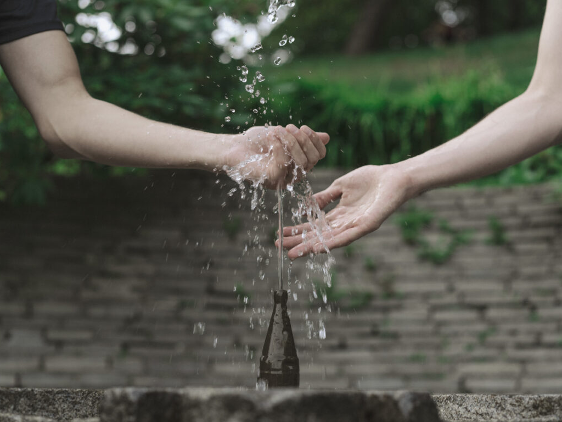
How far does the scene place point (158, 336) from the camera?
4.89 meters

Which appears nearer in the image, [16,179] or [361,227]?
[361,227]

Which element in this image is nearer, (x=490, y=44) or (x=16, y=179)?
(x=16, y=179)

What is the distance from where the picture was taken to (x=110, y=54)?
4781 mm

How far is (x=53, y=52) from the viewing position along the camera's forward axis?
5.26 feet

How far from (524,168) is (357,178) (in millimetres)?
5298

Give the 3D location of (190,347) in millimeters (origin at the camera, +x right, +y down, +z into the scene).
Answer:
(-683, 1026, 4861)

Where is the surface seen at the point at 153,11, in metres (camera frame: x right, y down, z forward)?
(-0.88, -1.39, 4.49)

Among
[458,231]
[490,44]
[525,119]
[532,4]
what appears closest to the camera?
[525,119]

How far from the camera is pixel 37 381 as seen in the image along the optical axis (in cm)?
440

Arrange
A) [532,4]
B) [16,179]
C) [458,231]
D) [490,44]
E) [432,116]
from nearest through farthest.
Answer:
1. [16,179]
2. [458,231]
3. [432,116]
4. [490,44]
5. [532,4]

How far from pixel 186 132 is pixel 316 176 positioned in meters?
4.54

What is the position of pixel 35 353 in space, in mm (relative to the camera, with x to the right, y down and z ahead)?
(-1756, 1018, 4609)

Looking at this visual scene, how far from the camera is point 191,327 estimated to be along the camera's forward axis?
197 inches

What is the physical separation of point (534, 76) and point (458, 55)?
12.5 metres

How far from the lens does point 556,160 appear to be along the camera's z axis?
20.3 feet

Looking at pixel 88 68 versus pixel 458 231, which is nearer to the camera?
pixel 88 68

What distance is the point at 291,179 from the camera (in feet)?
5.12

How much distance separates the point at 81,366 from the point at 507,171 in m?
4.47

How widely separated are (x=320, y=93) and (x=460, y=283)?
3.15 metres

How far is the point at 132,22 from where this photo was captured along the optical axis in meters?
4.82

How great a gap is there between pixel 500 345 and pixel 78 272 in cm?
329

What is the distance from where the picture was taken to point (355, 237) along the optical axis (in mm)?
1548
